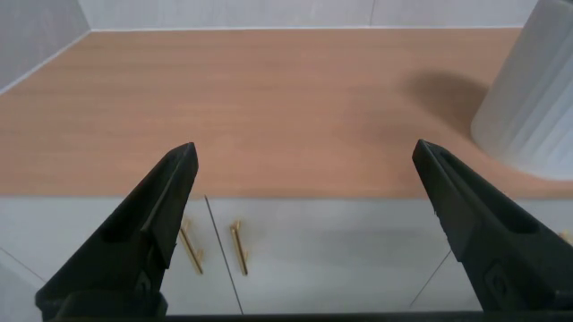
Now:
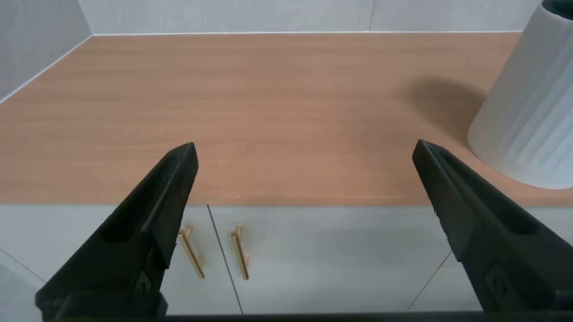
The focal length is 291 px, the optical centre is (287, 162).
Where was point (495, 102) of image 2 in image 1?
[498, 93]
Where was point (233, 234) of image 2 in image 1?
[232, 228]
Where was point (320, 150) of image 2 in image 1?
[321, 143]
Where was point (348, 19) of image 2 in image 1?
[349, 14]
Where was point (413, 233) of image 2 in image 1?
[414, 228]
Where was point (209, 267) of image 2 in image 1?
[207, 263]
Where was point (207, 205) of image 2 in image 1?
[205, 197]
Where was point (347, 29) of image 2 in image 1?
[348, 24]
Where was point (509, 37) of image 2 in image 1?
[511, 32]
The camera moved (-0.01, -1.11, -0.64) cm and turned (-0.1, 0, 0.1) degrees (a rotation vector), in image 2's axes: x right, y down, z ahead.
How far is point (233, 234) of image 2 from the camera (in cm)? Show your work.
Same point in image 1: (232, 228)
Lens distortion: small
Corrected for the turn = (232, 228) rotated by (0.1, 0, -0.1) degrees = (232, 228)
Disparity in y = 228 - 234 = -6 px, too small to triangulate
Depth by eye ~ 45.0 cm
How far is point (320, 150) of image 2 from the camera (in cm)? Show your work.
Same point in image 1: (321, 143)
Lens distortion: small
Corrected for the turn = (321, 143) rotated by (0.1, 0, -0.1) degrees = (321, 142)
Disparity in y = 142 - 150 = -8 px, too small to triangulate
Depth by eye ~ 45.8 cm
